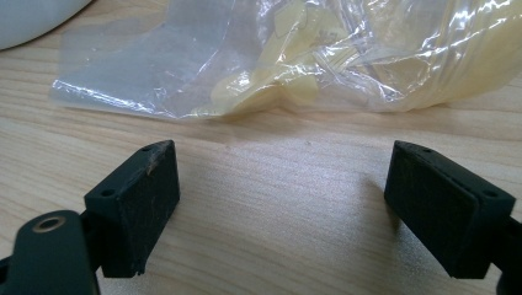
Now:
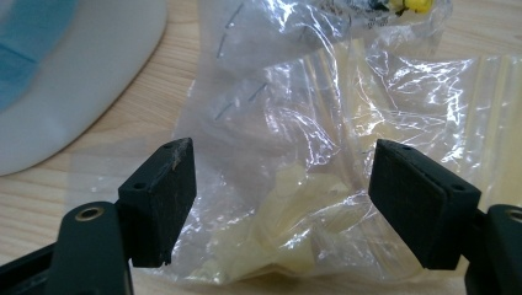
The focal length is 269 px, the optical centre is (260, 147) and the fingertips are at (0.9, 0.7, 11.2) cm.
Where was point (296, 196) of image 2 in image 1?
[297, 32]
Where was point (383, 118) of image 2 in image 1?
out of view
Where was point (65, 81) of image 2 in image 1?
out of view
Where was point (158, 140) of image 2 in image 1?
[152, 20]
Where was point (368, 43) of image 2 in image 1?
out of view
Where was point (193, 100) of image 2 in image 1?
out of view
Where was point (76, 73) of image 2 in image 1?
out of view
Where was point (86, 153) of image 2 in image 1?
[78, 33]
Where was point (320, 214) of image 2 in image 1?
[322, 53]
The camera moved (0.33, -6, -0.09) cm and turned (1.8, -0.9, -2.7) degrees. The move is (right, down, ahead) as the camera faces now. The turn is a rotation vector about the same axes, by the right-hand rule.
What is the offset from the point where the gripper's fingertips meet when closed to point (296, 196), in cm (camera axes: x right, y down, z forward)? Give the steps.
Match in image 1: (297, 32)
Lens distortion: small
Corrected for the turn = (297, 32) rotated by (-1.8, 0.9, 2.7) degrees = (306, 44)
Disparity in y = 44 - 196 = -152 px
Pixels from centre = 44 - 147 = -103 px
Depth = (focal length * move down - pixels from centre * move ahead) / disparity = (269 * (-6) - (-103) * (-0.09)) / (-152) = (-1614 - 9.27) / (-152) = -1623.27 / (-152) = 10.7 cm
Right of the camera = (x - centre x) * depth / focal length = (296 - 260) * 10.7 / 269 = 1.4 cm
Down from the camera = (y - centre y) * depth / focal length = (196 - 147) * 10.7 / 269 = 1.9 cm
Offset = (right, down, depth) - fingertips = (1.4, 1.9, 10.7) - (0.9, 0.7, 11.2) = (0.5, 1.2, -0.5) cm
Between the fingers? maybe
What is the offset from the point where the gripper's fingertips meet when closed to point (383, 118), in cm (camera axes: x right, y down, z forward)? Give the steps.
Match in image 1: out of view, so can't triangulate
Estimated depth: about 15.0 cm
Right of the camera = (x - centre x) * depth / focal length = (383 - 260) * 15.0 / 269 = 6.9 cm
Down from the camera = (y - centre y) * depth / focal length = (118 - 147) * 15.0 / 269 = -1.6 cm
Offset = (right, down, depth) - fingertips = (6.9, -1.6, 15.0) - (0.9, 0.7, 11.2) = (6.0, -2.3, 3.8) cm
Between the fingers? no
